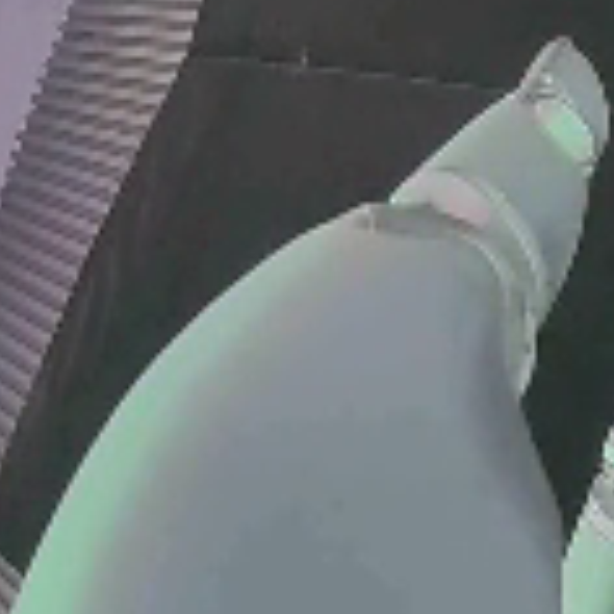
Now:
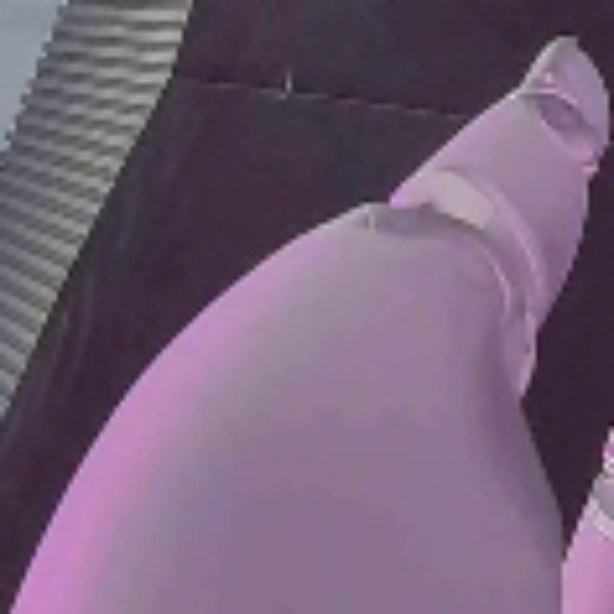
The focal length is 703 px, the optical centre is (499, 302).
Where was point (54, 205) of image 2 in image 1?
[75, 184]
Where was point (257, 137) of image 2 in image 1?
[275, 112]
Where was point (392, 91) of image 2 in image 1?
[409, 64]
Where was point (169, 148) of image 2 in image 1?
[187, 124]
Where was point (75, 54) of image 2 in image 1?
[91, 34]
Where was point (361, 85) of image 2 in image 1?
[378, 59]
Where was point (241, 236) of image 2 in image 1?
[261, 210]
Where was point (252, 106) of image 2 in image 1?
[269, 82]
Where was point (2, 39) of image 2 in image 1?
[18, 21]
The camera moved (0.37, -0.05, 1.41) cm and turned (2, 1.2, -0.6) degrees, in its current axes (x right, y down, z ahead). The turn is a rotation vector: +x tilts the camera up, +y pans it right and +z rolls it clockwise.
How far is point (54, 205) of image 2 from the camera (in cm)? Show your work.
Same point in image 1: (75, 184)
Lens distortion: too large to triangulate
Depth by eye ≈ 110.1 cm
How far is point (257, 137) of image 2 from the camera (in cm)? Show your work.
Same point in image 1: (275, 112)
Lens distortion: too large to triangulate
Depth by eye ≈ 93.8 cm
